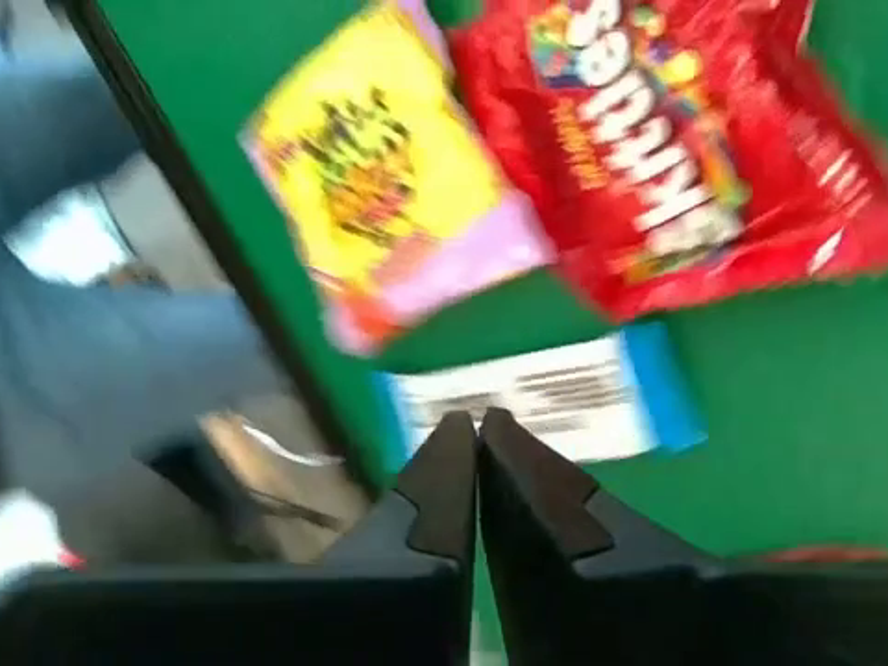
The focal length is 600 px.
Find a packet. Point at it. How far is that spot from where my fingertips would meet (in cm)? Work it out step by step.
Where the fingertips would meet: at (482, 436), depth ≈ 10.9 cm
Packet: at (415, 230), depth ≈ 15.9 cm
Ahead = object depth - fingertip depth = 15.9 - 10.9 = 5.0 cm
Right of the fingertips ≈ -1.3 cm
Down from the fingertips ≈ -4.6 cm
Total distance = √(ahead² + right² + down²) = √(5.0² + (-1.3)² + (-4.6)²) = 6.9 cm
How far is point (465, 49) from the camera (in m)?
0.142
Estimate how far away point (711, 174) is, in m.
0.116
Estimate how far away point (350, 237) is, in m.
0.172
